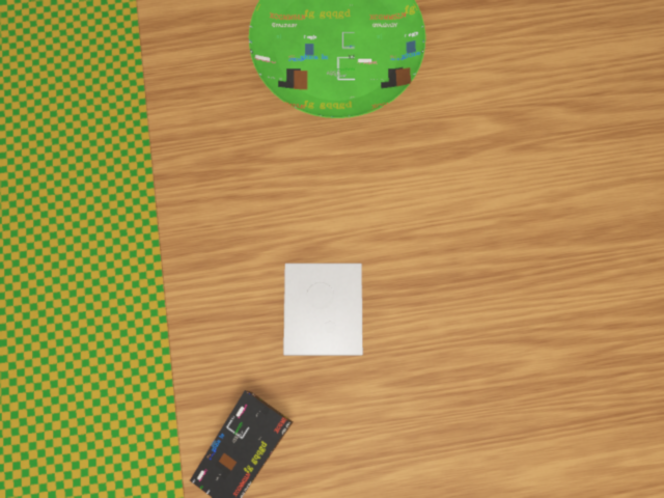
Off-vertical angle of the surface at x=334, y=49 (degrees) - 90°
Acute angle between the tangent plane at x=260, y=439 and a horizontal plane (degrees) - 29°
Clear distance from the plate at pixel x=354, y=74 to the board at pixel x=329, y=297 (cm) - 19.4 centimeters
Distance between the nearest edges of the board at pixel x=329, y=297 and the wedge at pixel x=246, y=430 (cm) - 5.9 centimeters
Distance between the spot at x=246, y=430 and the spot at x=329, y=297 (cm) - 19.0 centimeters
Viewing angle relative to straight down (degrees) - 13°
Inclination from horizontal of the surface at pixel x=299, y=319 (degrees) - 0°
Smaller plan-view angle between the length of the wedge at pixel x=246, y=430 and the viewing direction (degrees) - 33°
